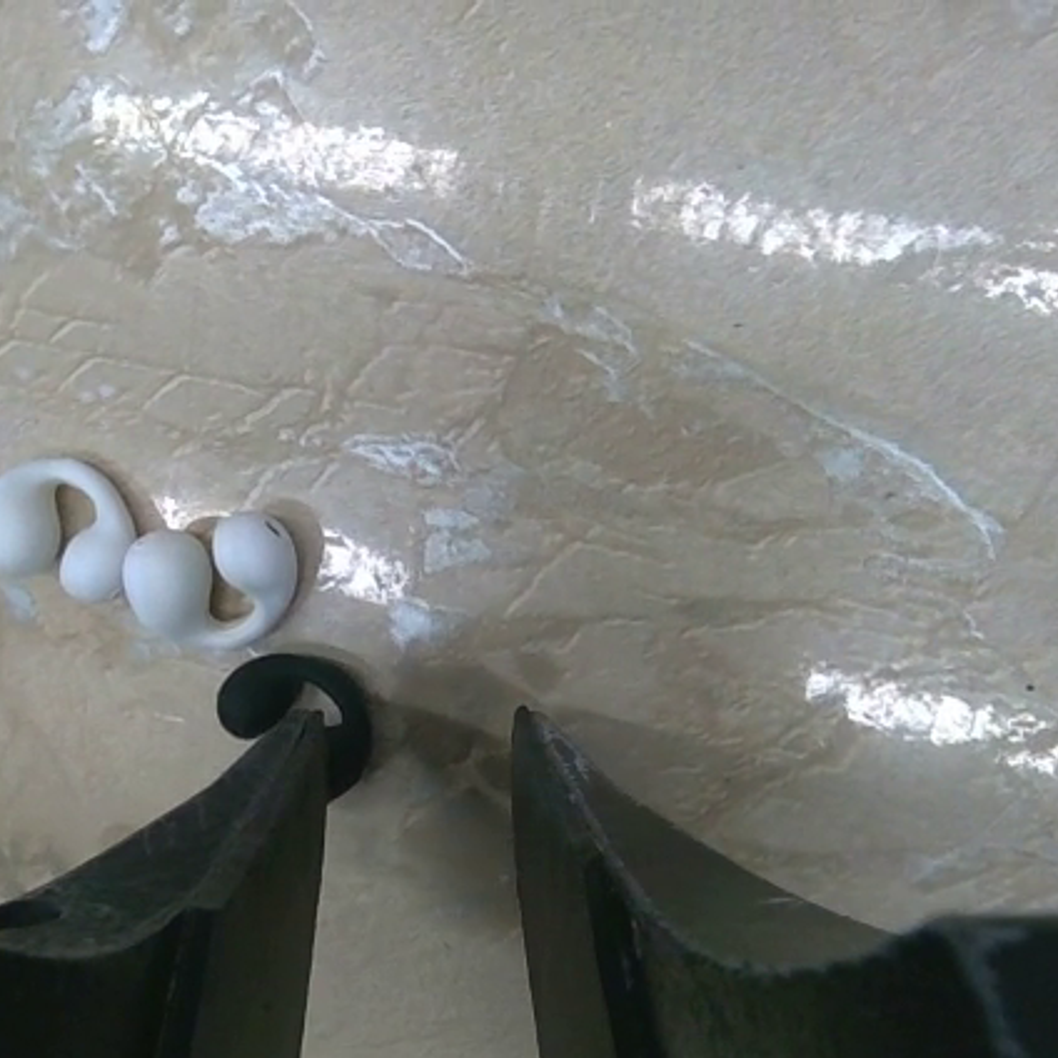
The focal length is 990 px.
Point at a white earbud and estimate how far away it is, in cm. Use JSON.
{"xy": [168, 575], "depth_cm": 15.3}
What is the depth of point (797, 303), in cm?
13.2
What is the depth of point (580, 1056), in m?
0.08
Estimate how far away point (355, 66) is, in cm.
14.1
